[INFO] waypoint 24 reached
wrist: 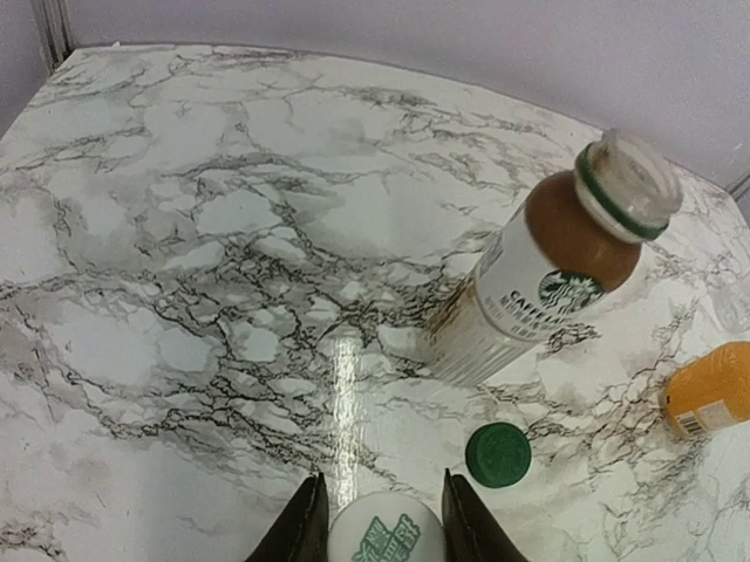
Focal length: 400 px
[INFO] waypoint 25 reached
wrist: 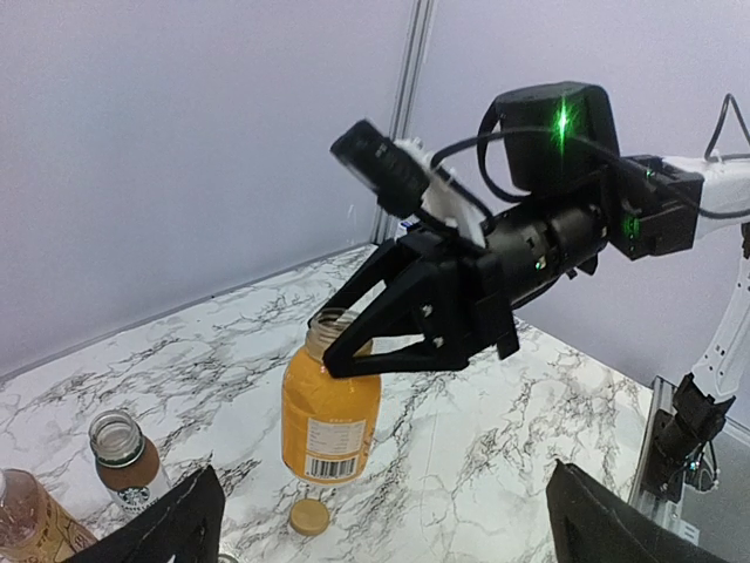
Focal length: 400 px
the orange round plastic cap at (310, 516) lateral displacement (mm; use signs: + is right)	-73
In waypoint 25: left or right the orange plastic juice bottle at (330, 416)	left
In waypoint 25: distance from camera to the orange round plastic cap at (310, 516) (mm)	343
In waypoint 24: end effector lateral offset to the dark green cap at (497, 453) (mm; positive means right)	66
